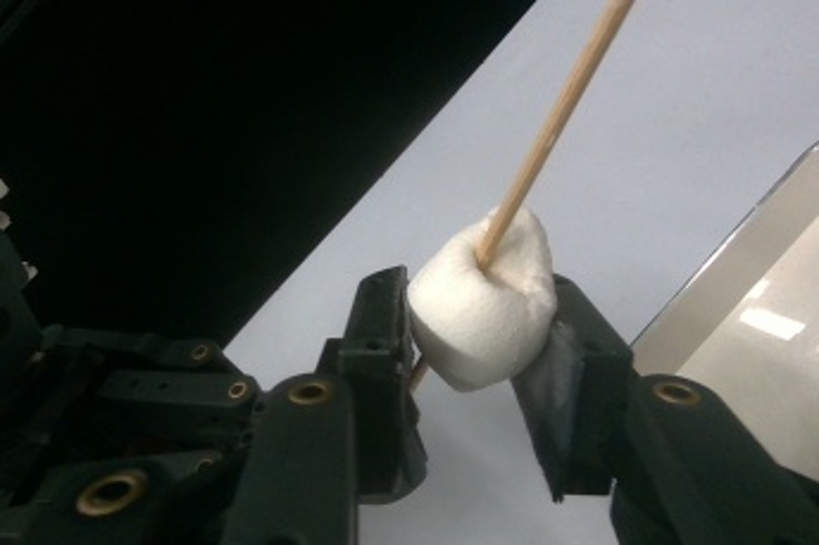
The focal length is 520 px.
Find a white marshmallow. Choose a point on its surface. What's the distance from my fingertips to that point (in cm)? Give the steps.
Where the fingertips would meet: at (452, 315), depth ≈ 11.2 cm
White marshmallow: at (484, 315), depth ≈ 8.5 cm
Ahead = object depth − fingertip depth = 8.5 − 11.2 = -2.7 cm
Right of the fingertips ≈ 0.3 cm
Down from the fingertips ≈ -0.2 cm
Straight-line distance = √(ahead² + right² + down²) = √((-2.7)² + 0.3² + (-0.2)²) = 2.7 cm
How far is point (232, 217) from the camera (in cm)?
83.7
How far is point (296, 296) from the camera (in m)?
0.405
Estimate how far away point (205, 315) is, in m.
0.937
